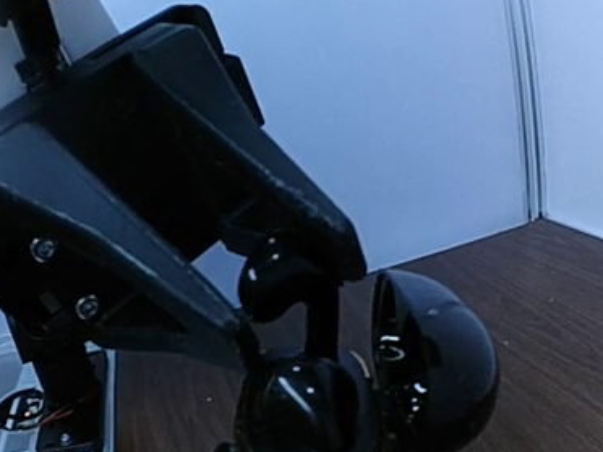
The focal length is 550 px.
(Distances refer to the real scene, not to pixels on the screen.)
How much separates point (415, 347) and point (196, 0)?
70.1cm

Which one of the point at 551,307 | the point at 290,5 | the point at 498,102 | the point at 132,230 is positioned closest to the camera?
the point at 132,230

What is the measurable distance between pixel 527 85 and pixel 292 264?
2.893ft

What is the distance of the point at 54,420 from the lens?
507 mm

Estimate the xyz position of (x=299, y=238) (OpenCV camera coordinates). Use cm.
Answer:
(0.0, 0.2, 10.5)

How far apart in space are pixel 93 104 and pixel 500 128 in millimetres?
854

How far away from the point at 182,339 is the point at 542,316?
0.57 meters

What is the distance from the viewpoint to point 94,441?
47.8cm

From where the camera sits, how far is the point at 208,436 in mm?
489

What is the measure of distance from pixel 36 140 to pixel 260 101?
0.66m

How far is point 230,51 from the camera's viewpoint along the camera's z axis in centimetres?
72.1

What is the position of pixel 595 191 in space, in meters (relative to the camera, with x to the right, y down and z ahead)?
(0.461, -0.045, 0.777)

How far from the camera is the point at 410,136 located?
0.83 metres

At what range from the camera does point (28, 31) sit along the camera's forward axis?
0.411 ft

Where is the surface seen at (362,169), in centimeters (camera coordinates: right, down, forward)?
(9.1, -8.5, 82.1)

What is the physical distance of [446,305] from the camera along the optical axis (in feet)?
0.31

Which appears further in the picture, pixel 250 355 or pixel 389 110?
pixel 389 110

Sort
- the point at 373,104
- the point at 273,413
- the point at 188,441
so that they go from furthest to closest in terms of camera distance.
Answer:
the point at 373,104 > the point at 188,441 > the point at 273,413

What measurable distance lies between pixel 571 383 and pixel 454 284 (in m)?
0.27

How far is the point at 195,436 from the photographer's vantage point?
1.614ft

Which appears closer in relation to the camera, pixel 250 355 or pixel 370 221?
pixel 250 355

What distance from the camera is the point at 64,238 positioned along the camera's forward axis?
10.2cm
